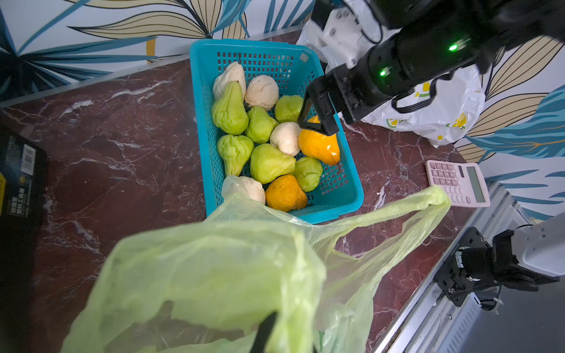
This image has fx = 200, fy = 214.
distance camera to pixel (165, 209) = 36.2 cm
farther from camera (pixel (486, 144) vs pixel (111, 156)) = Pixel (486, 144)
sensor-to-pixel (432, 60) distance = 18.5 cm
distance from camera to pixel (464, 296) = 44.4 cm
